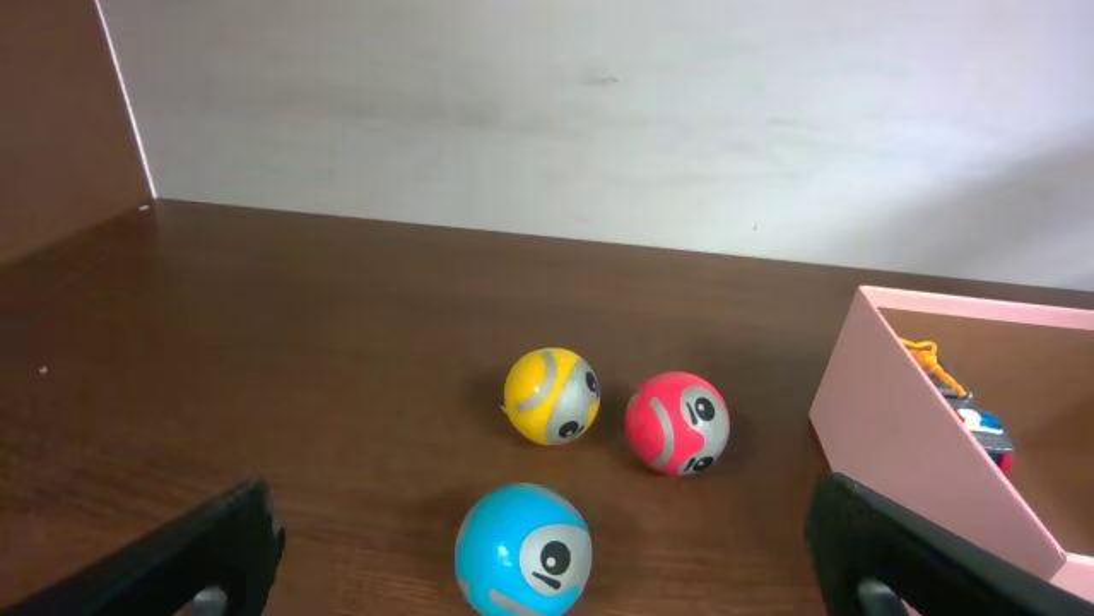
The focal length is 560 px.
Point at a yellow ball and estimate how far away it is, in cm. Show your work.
Position in the image: (552, 385)
Edges: (552, 348), (552, 444)
Apparent size = 444 - 348 = 96 px
Physical size ~ 5.7 cm
Distance from the camera = focal length * physical size / apparent size = 560 * 5.7 / 96 = 33.2 cm
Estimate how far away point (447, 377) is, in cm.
40.6
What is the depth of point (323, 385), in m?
0.391
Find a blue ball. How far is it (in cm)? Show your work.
Position in the image: (522, 539)
Edges: (457, 549), (590, 549)
Apparent size = 590 - 457 = 133 px
Physical size ~ 5.5 cm
Distance from the camera = focal length * physical size / apparent size = 560 * 5.5 / 133 = 23.2 cm
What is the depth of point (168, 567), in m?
0.068
